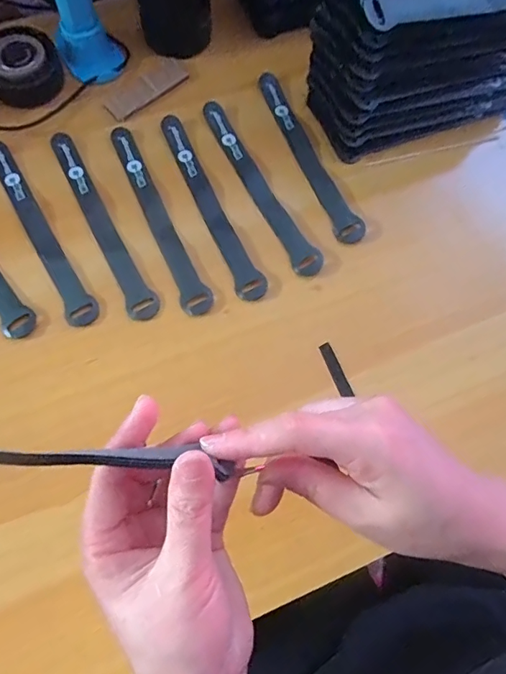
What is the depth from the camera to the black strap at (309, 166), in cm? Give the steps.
Edges: (267, 72), (356, 243)
Physical size across the line of sight ≈ 18.1 cm
Apparent size = √((356 - 267)² + (243 - 72)²) = 193 px
Focal length ≈ 480 px
Distance from the camera = focal length × physical size / apparent size = 480 × 18.1 / 193 = 45.0 cm
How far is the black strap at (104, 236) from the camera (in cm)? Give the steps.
Edges: (52, 139), (150, 319)
Physical size across the line of sight ≈ 18.0 cm
Apparent size = √((150 - 52)² + (319 - 139)²) = 205 px
Distance from the camera = focal length × physical size / apparent size = 480 × 18.0 / 205 = 42.1 cm
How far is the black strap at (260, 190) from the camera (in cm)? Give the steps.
Edges: (212, 101), (315, 274)
Physical size across the line of sight ≈ 18.3 cm
Apparent size = √((315 - 212)² + (274 - 101)²) = 201 px
Distance from the camera = focal length × physical size / apparent size = 480 × 18.3 / 201 = 43.7 cm
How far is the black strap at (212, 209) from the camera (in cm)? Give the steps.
Edges: (166, 116), (258, 300)
Physical size across the line of sight ≈ 18.3 cm
Apparent size = √((258 - 166)² + (300 - 116)²) = 206 px
Distance from the camera = focal length × physical size / apparent size = 480 × 18.3 / 206 = 42.6 cm
